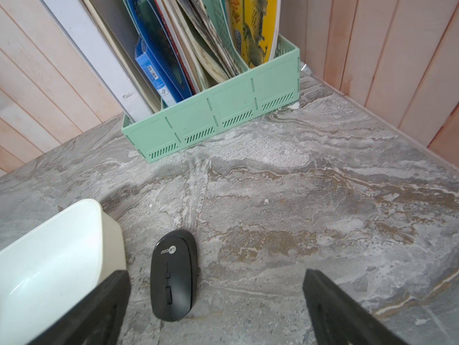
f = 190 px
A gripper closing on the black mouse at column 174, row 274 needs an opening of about 6.0 cm.
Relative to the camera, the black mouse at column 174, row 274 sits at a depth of 23.3 cm.
